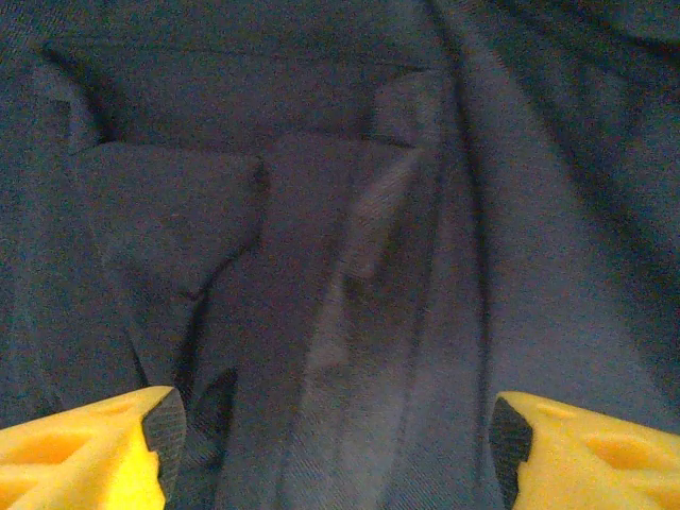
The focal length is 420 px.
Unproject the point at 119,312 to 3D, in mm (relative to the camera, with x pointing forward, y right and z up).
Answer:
(171, -88, -22)

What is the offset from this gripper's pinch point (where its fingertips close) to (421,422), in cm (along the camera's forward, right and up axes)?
(6.1, 3.2, -2.7)

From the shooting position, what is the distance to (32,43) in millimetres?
188

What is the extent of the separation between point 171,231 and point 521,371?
146 mm

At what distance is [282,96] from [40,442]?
0.146m

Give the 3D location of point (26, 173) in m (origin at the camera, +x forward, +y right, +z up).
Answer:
(0.198, -0.147, 0.041)

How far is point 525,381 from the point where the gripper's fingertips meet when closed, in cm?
9.4

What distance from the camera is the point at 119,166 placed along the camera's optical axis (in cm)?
17.4

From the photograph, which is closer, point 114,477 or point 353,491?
point 114,477

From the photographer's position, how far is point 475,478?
154 mm

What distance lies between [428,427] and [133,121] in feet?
0.591

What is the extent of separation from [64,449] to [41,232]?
0.158 m

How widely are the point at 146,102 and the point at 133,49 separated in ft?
0.080

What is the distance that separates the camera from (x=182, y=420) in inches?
3.73

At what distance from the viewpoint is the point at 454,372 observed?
6.19 inches

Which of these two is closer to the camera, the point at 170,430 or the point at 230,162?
the point at 170,430

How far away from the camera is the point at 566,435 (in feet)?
0.230

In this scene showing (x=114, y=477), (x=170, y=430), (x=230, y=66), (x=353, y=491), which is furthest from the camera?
(x=230, y=66)

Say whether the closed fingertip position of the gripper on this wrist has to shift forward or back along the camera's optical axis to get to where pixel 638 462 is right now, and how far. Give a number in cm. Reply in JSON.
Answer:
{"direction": "back", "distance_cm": 2.4}

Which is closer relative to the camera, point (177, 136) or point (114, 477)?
point (114, 477)

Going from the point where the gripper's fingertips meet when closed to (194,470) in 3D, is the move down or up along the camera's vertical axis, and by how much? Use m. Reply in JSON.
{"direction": "down", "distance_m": 0.050}

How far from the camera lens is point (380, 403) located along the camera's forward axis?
15.3 cm

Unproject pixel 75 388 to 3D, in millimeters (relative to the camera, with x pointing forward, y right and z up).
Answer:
(168, -105, -53)

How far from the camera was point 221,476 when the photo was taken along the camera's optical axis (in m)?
0.165

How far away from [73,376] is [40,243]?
0.068 metres

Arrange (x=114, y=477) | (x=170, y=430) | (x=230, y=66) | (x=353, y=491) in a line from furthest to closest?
(x=230, y=66) > (x=353, y=491) > (x=170, y=430) > (x=114, y=477)

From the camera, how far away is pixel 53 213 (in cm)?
19.5
